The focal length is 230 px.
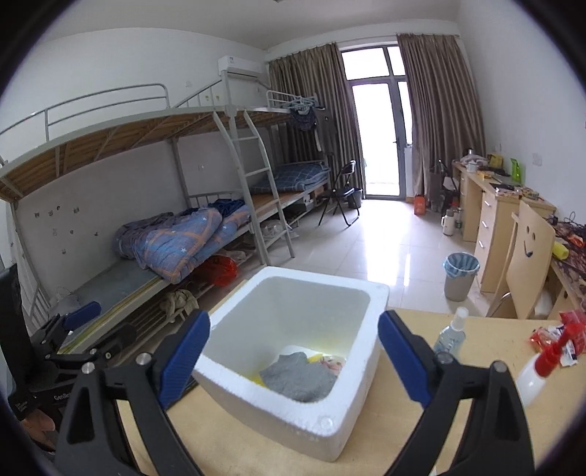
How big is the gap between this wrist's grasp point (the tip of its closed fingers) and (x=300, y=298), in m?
0.159

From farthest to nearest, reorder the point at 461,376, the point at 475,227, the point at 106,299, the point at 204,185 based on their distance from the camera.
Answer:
the point at 204,185
the point at 475,227
the point at 106,299
the point at 461,376

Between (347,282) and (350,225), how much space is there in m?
2.530

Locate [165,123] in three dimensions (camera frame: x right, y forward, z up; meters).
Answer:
(-0.972, 1.313, 0.959)

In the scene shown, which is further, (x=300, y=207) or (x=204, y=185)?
(x=300, y=207)

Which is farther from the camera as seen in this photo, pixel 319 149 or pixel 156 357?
pixel 319 149

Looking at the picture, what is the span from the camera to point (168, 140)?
2004mm

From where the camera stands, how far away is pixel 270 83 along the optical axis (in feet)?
10.350

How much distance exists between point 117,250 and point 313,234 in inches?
82.55

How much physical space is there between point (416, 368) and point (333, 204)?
11.734 feet

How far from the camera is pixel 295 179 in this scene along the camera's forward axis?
303.4cm

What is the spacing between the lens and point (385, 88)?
2560 mm

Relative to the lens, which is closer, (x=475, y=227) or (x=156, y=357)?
(x=156, y=357)

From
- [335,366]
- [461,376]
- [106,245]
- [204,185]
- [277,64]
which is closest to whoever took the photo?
[461,376]

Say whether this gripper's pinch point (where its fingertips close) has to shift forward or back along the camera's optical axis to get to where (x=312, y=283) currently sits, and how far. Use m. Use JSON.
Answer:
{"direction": "forward", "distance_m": 0.138}

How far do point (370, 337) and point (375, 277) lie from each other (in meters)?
1.629

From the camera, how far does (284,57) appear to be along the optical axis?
9.176ft

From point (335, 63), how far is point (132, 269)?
3770mm

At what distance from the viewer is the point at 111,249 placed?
1.623 metres

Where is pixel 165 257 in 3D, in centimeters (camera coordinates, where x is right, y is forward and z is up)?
(-75.2, 117.4, -5.1)

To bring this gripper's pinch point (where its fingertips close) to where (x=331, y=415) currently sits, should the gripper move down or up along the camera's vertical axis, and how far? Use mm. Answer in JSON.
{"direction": "down", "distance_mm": 75}

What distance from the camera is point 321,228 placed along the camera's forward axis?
2749 mm

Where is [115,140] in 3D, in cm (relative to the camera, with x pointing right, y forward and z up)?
(-134.3, 113.9, 82.4)

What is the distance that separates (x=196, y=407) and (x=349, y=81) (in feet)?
12.925

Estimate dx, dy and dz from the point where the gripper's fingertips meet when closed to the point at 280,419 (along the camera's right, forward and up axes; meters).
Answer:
(-0.010, -0.005, -0.083)

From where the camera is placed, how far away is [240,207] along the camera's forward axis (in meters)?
1.840

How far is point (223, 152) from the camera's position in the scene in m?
2.747
